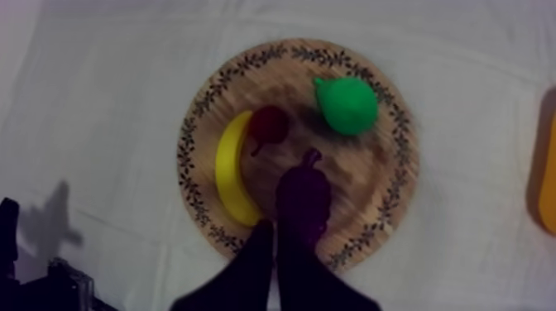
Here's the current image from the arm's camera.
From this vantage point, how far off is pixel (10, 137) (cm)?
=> 49.2 cm.
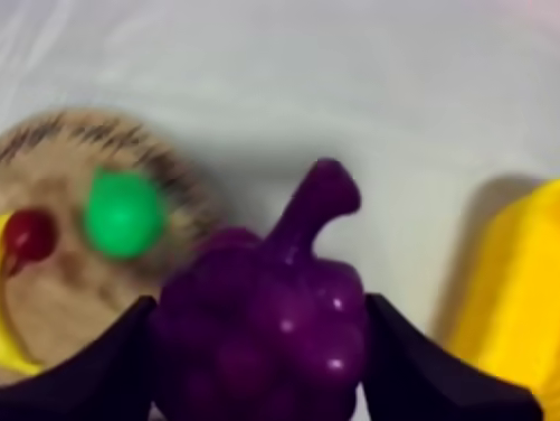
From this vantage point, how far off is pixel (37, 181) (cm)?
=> 35.8 cm.
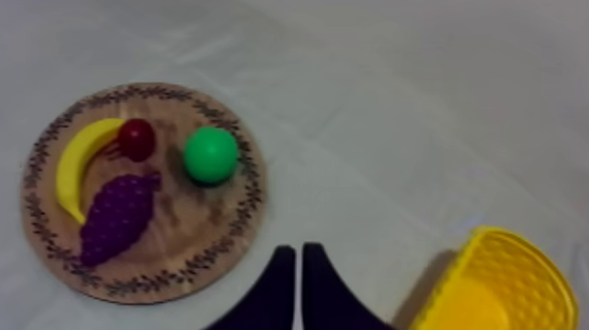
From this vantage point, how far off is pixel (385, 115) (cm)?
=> 60.0 cm.
